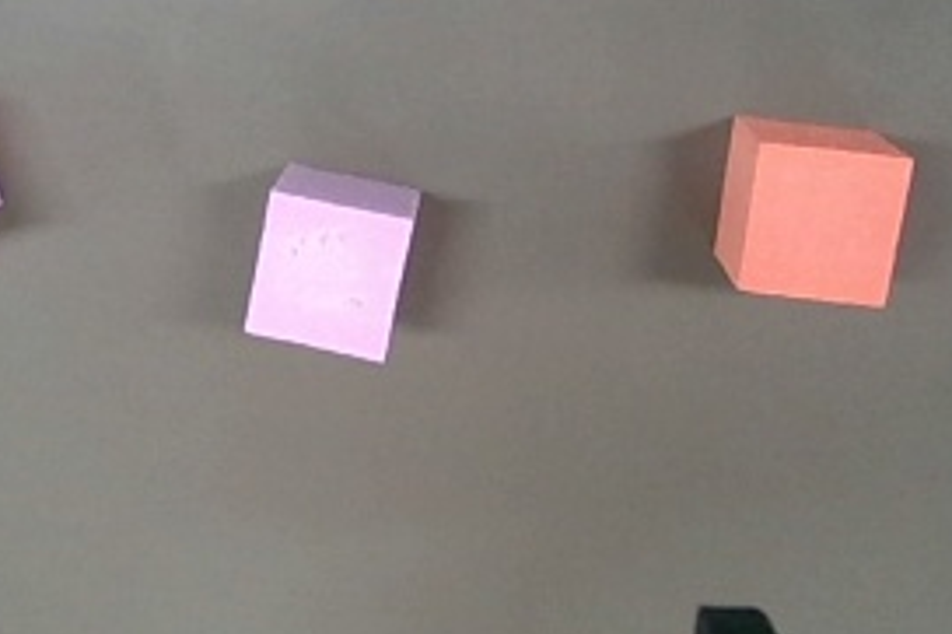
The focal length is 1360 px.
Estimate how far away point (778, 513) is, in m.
0.630
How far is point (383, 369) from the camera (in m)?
0.628
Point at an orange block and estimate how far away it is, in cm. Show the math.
Position in the image: (813, 208)
Opposite edges: (719, 199), (906, 226)
Size in pixels = sqrt((906 - 719)^2 + (226 - 199)^2) = 189 px
True size: about 7.4 cm
Distance from the camera = focal length * true size / size in pixels = 1360 * 7.4 / 189 = 53.2 cm
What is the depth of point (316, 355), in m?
0.629
